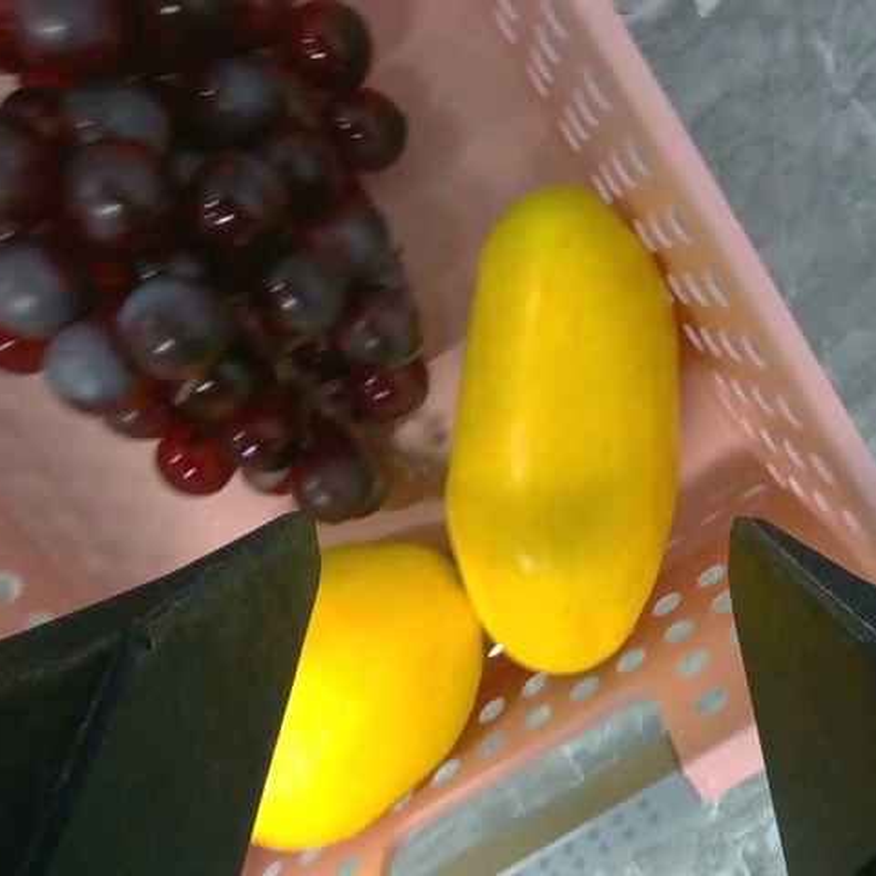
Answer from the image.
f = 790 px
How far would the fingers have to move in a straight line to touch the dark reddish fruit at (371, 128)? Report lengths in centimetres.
11.1 cm
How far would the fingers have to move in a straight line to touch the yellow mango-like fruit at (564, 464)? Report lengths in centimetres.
2.8 cm
